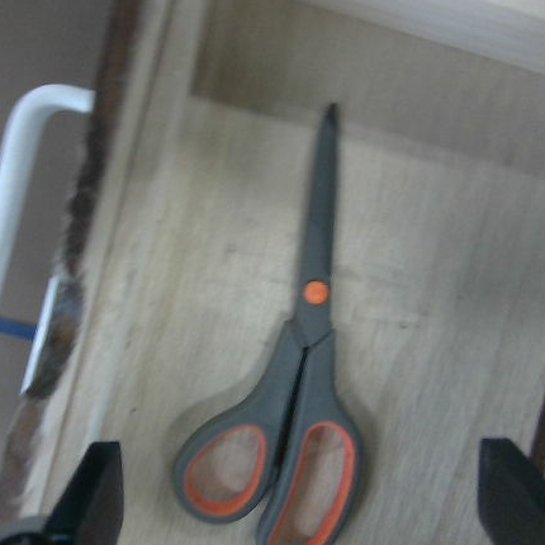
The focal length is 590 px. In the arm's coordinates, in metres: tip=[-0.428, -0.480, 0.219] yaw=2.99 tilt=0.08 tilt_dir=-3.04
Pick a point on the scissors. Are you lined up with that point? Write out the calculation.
Scissors: pixel (293, 421)
Where the gripper would land: (260, 352)
Offset right in the image ≈ 0.013 m
Offset up in the image ≈ -0.028 m
Image right, in the arm's axes = (cos(yaw), sin(yaw)) = (cos(2.99), sin(2.99)) = (-0.989, 0.151)
Image up, in the arm's axes = (-sin(yaw), cos(yaw)) = (-0.151, -0.989)
Move = offset right × image right + offset up × image up = 0.013 × (-0.989, 0.151) + (-0.028) × (-0.151, -0.989) = (-0.009, 0.030) m
Target = tip + move = (-0.428, -0.480) + (-0.009, 0.030) = (-0.437, -0.450) m
Distance to move = √((-0.009)² + 0.030²) = 0.031 m
Lined up (within 0.02 m)? 0.031 ≥ 0.02, so no
